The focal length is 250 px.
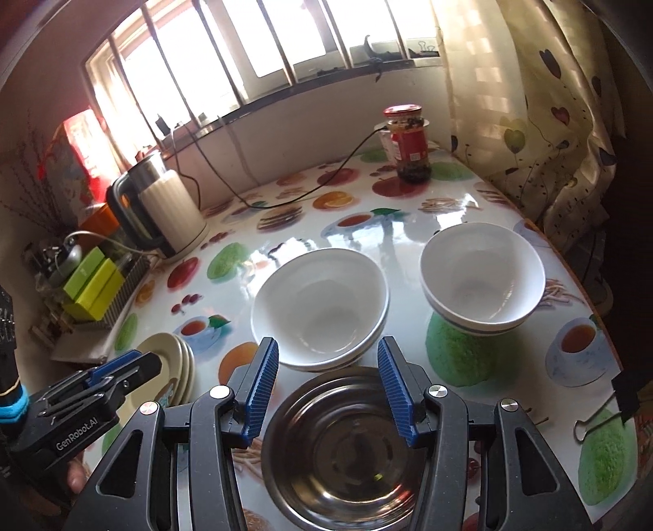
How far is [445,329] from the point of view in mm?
208

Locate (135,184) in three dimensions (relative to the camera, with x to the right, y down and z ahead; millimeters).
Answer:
(-382, -186, 371)

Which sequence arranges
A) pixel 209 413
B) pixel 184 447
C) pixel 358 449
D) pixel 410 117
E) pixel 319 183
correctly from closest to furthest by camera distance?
pixel 209 413
pixel 358 449
pixel 184 447
pixel 410 117
pixel 319 183

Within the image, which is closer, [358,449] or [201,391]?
[358,449]

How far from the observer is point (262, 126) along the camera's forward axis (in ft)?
1.729

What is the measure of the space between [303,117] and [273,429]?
612 millimetres

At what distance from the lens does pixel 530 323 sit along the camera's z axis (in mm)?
174

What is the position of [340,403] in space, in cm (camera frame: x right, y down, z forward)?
(1.0, 9.2, 16.7)

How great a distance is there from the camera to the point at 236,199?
626 millimetres

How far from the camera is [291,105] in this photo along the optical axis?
19.45 inches

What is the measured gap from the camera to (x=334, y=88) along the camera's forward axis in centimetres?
46.3

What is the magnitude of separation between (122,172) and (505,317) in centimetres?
92.8

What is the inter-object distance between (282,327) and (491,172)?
520mm

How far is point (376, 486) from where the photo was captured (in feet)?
0.437

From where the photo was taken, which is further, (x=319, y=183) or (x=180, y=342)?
(x=319, y=183)

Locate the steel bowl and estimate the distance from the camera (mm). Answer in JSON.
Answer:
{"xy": [343, 450], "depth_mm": 160}

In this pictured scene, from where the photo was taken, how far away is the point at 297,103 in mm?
491

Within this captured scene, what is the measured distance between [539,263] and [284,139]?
0.592 metres
